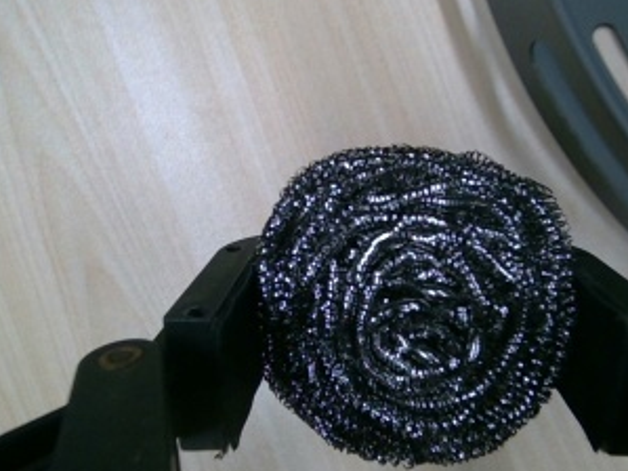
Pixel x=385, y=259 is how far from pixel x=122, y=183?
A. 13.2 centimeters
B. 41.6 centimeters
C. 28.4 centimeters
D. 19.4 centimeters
A
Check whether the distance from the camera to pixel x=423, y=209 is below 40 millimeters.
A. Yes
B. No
B
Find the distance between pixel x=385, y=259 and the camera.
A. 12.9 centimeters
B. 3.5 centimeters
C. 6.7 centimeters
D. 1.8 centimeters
C
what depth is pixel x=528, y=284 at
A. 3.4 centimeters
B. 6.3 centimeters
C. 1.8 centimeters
B
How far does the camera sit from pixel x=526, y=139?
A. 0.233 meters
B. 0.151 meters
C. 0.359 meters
B
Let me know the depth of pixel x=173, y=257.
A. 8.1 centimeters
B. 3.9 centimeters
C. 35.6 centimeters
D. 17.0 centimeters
D
